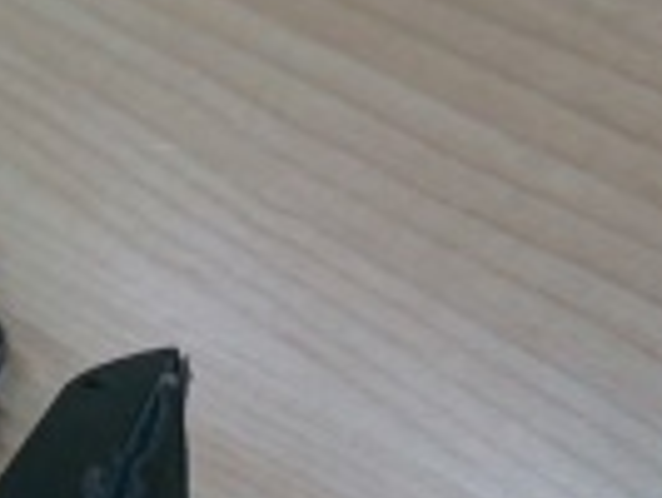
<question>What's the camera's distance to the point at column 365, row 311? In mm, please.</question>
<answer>Close to 180 millimetres.</answer>
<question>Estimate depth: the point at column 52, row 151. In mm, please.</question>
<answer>It's about 211 millimetres away.</answer>
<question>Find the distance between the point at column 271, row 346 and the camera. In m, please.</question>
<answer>Somewhere near 0.179 metres.</answer>
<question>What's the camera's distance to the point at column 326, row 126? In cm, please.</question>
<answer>That's 20.3 centimetres.</answer>
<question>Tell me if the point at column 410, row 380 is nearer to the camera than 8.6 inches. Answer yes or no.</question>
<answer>yes</answer>
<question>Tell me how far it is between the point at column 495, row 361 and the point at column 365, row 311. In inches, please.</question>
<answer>Approximately 0.9 inches.</answer>
